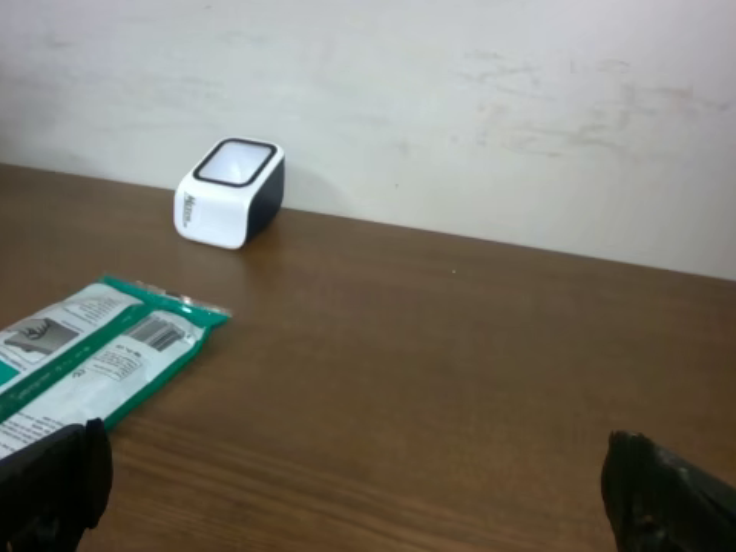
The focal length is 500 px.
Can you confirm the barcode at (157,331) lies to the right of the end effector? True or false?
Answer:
False.
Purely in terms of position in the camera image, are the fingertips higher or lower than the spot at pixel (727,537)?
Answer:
Higher.
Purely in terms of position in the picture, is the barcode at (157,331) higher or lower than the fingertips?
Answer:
Higher.
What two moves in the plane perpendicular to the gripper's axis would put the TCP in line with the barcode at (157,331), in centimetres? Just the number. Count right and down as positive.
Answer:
[-14.3, 12.4]
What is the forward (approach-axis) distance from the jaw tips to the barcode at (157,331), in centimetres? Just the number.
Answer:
24.9
